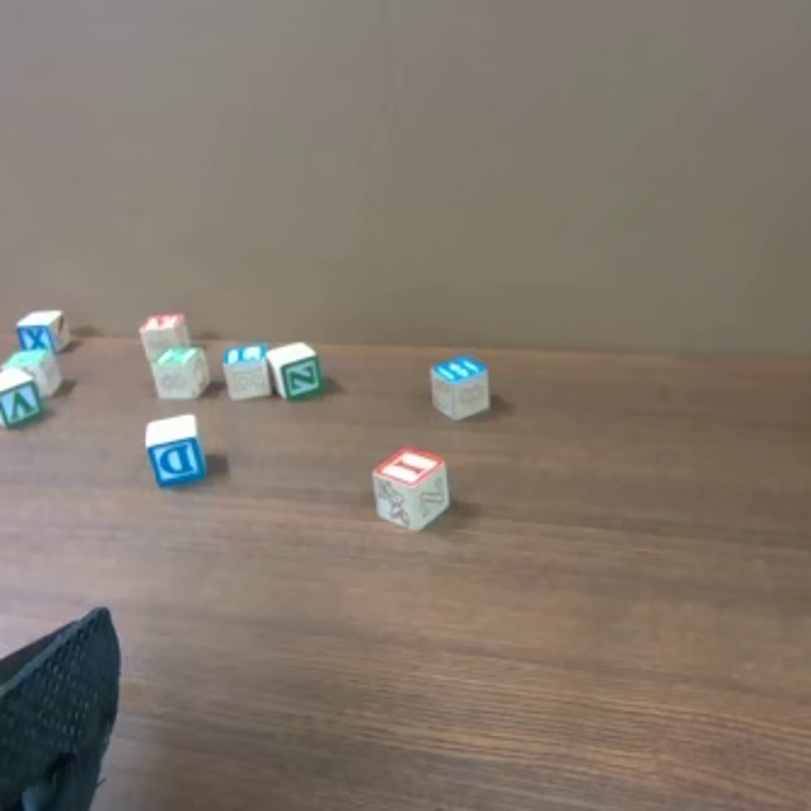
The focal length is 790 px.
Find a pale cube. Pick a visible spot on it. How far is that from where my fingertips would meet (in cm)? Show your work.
Where the fingertips would meet: at (496, 660), depth ~ 9.5 cm
Pale cube: at (411, 474), depth ~ 41.9 cm
Forward = object depth - fingertip depth = 41.9 - 9.5 = 32.4 cm
Right of the fingertips ~ -4.6 cm
Down from the fingertips ~ 2.0 cm
Total distance = sqrt(forward**2 + right**2 + down**2) = sqrt(32.4**2 + (-4.6)**2 + 2.0**2) = 32.8 cm
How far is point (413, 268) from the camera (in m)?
0.632
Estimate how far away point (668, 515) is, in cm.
42.3
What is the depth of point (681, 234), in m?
0.576
